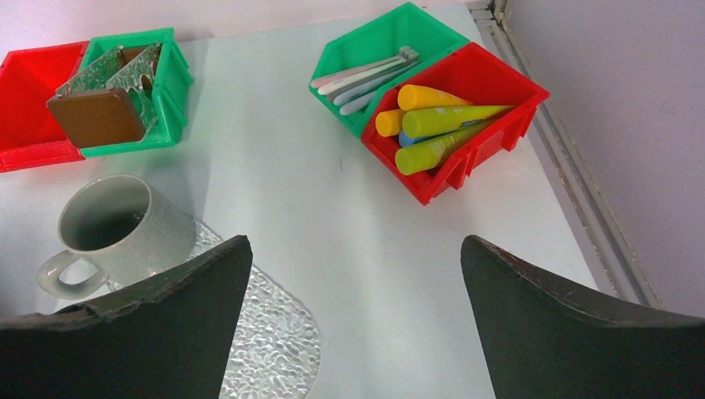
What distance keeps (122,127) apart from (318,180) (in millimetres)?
230

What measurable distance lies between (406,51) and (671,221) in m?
0.386

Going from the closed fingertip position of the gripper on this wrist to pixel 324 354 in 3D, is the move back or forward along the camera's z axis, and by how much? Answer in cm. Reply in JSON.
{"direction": "forward", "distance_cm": 19.6}

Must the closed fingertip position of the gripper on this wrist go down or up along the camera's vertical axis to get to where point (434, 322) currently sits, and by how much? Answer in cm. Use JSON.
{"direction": "down", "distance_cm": 10.3}

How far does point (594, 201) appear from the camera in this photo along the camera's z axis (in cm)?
45.2

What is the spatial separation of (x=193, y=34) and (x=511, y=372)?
0.710m

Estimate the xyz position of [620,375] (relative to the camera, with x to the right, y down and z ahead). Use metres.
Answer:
(0.046, 0.030, 0.061)

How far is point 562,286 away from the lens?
9.0 cm

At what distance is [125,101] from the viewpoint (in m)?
0.386

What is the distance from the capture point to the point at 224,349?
0.120 meters

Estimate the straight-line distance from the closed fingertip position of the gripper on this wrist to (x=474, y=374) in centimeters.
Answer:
25.3

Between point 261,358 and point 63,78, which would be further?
point 63,78

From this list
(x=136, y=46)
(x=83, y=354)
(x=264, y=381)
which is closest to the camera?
(x=83, y=354)

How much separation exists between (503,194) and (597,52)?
0.215m

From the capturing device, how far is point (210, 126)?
0.513 meters

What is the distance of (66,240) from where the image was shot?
33.2 centimetres

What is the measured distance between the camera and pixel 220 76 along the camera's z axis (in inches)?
22.34

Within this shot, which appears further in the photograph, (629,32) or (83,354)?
(629,32)

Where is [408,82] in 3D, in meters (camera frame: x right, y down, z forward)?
(0.061, -0.136, 0.410)

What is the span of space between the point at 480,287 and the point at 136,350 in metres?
0.105

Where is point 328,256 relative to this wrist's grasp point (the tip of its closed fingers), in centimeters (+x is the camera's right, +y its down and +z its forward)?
(-2.9, 4.4, 24.7)

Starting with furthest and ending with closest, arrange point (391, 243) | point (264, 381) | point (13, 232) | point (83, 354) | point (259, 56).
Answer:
point (259, 56), point (13, 232), point (391, 243), point (264, 381), point (83, 354)

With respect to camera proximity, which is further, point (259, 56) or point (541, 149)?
point (259, 56)

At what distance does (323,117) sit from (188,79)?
0.231 m

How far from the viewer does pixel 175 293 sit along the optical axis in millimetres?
89

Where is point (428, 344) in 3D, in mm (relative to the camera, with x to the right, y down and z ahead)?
(70, 138, 343)

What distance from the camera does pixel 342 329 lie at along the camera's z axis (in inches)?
14.03
